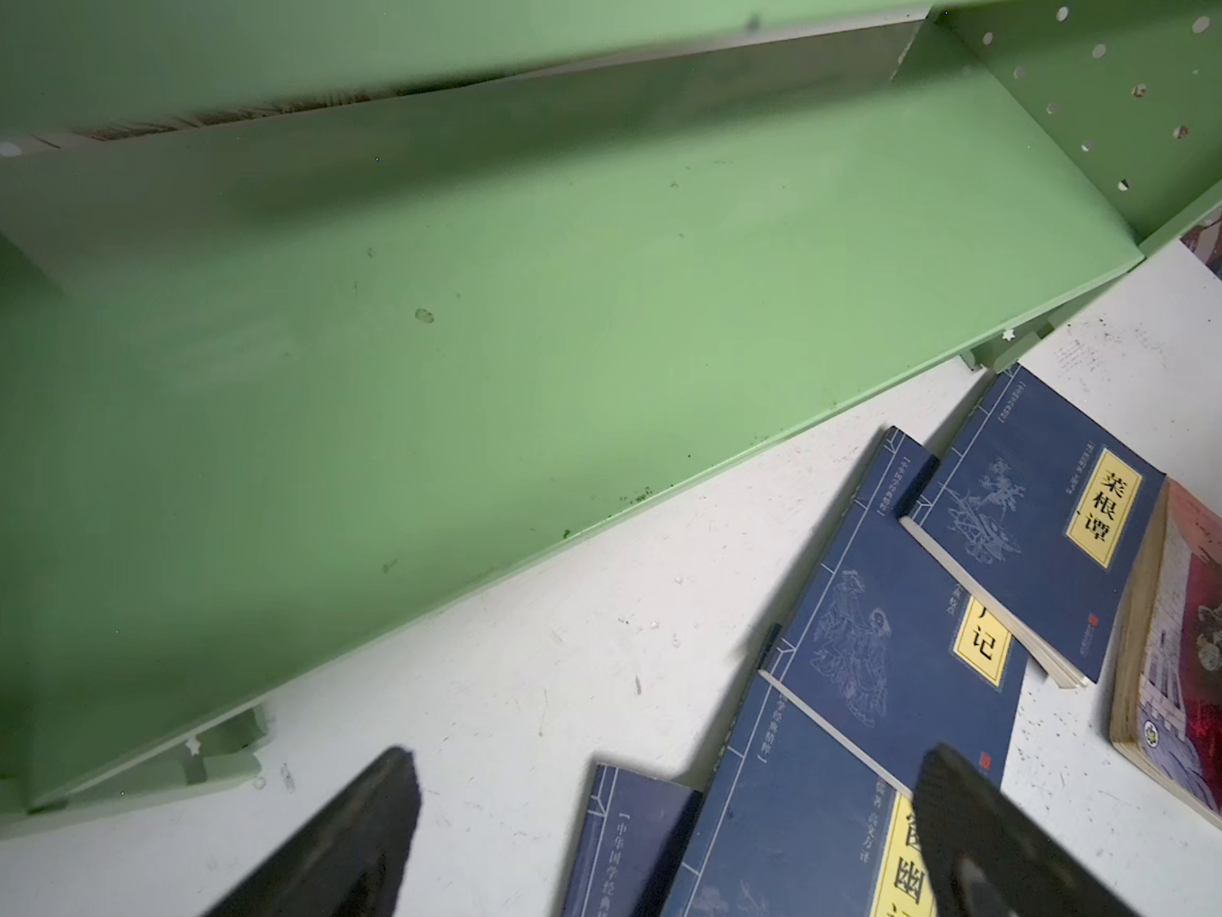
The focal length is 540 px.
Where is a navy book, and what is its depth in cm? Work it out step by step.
Location: (639, 815)
Opposite edges: (575, 856), (672, 880)
Span in pixels = √((672 - 575)² + (880 - 856)²) = 100 px
Actual span ≈ 4.4 cm
Depth = focal length · actual span / span in pixels = 540 · 4.4 / 100 = 23.8 cm
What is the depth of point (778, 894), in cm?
23.6
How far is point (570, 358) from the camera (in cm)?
19.2
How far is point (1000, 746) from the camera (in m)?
0.28
